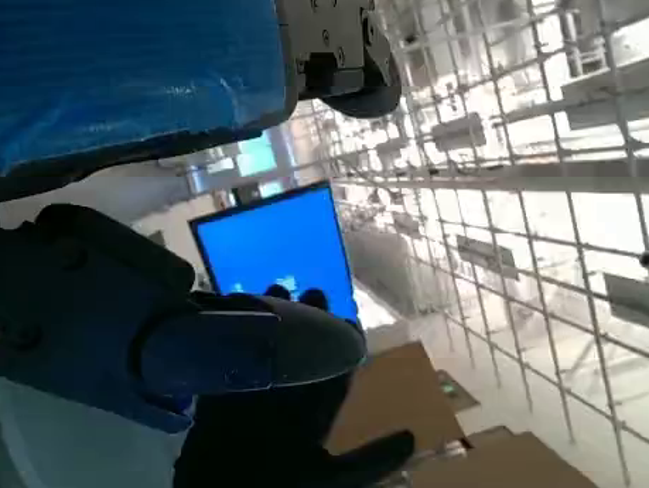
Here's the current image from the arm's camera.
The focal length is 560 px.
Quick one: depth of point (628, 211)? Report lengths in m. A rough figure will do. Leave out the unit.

3.3

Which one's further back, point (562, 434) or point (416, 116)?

point (416, 116)

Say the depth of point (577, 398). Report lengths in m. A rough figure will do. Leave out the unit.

4.1

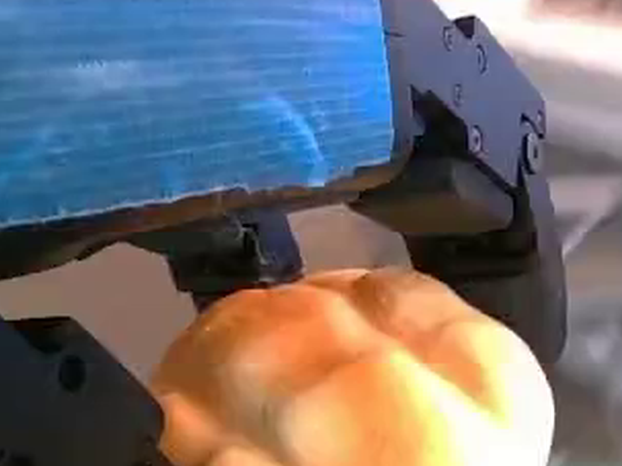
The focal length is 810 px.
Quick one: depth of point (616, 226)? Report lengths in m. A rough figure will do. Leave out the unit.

1.3

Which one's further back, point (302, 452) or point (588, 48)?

point (588, 48)

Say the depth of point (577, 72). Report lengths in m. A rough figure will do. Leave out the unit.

1.2

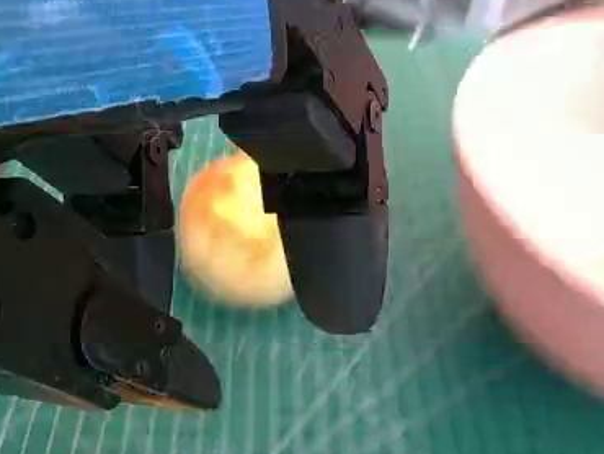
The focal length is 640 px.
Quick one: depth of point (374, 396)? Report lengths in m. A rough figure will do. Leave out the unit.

0.3

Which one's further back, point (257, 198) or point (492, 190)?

point (257, 198)

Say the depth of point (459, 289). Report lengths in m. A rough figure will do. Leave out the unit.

0.3

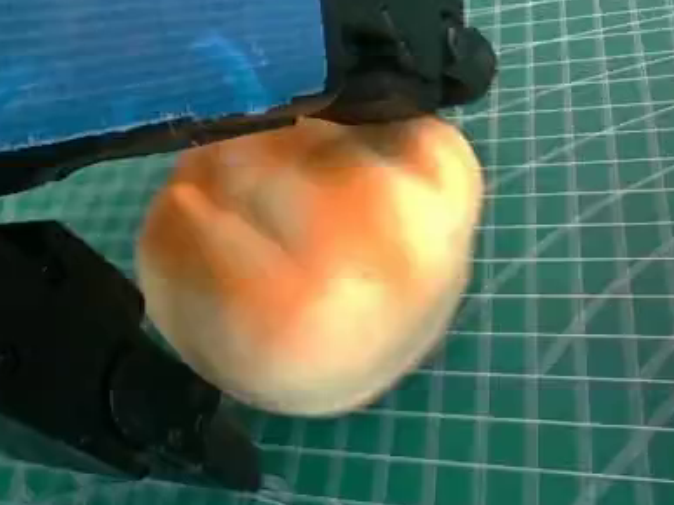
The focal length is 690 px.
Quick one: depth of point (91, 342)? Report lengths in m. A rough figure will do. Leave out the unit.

0.1

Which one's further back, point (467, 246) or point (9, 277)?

point (467, 246)

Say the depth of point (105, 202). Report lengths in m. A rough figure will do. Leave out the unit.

0.2

